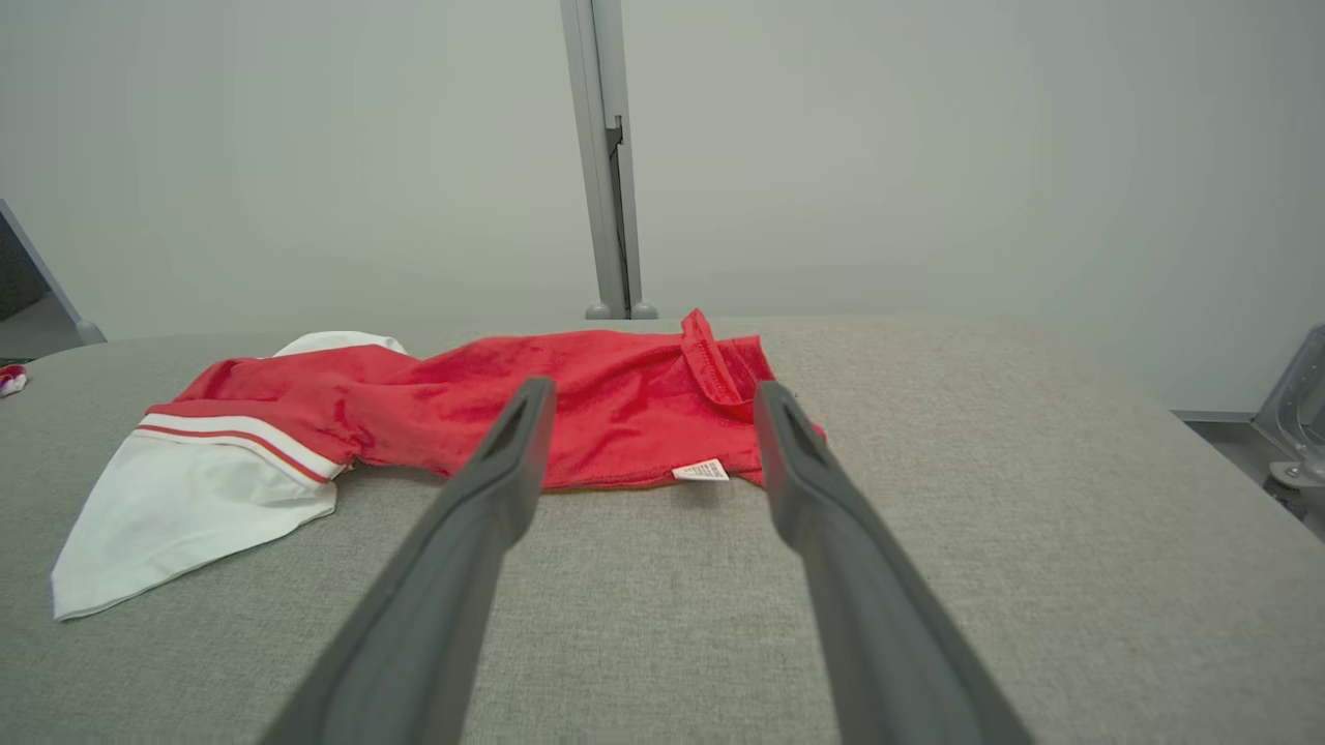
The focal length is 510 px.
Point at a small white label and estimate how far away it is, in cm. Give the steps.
Location: (706, 472)
Opposite edges: (673, 469), (724, 469)
Size in the image = 724 − 673 = 51 px
Physical size ≈ 2.7 cm
Depth = focal length × physical size ÷ size in the image = 510 × 2.7 ÷ 51 = 27.0 cm
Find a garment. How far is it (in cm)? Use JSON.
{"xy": [287, 415], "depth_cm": 27.6}
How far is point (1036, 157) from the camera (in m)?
0.59
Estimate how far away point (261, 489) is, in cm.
26.2
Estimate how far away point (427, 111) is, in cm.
63.8
